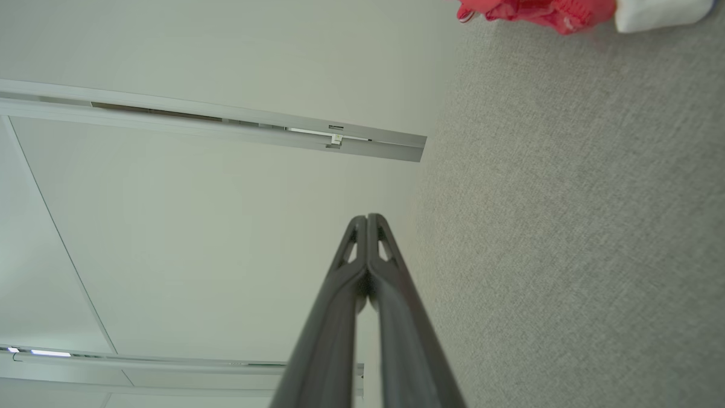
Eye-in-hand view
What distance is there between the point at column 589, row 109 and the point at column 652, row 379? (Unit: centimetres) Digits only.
13.0
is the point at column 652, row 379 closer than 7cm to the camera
No
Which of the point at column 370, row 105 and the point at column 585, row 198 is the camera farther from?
point at column 370, row 105
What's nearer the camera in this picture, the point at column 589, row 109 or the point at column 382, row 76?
point at column 589, row 109
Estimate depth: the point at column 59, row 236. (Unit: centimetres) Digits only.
81.2
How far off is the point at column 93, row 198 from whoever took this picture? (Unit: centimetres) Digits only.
75.8
